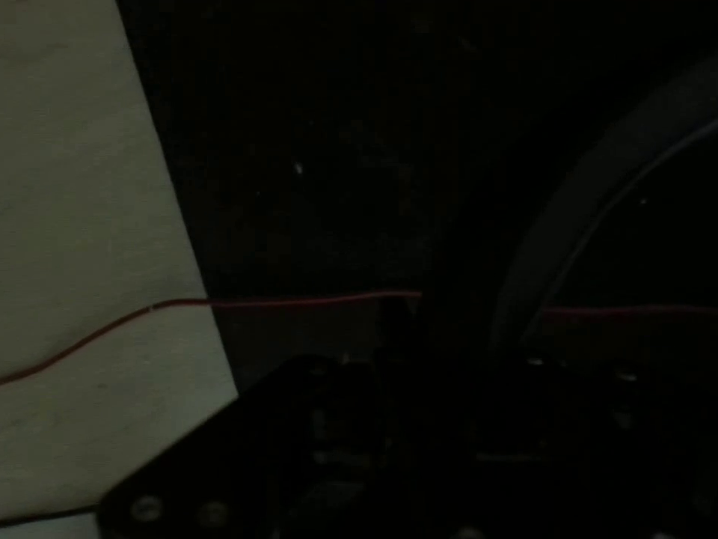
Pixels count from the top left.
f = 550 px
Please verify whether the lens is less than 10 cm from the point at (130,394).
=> No.
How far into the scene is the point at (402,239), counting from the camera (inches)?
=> 8.8 in.
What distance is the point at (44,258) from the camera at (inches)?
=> 10.1 in.
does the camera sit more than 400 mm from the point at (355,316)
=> No.
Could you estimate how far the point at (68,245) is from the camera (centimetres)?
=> 25.3 cm.
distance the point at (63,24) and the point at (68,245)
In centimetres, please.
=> 9.6 cm.
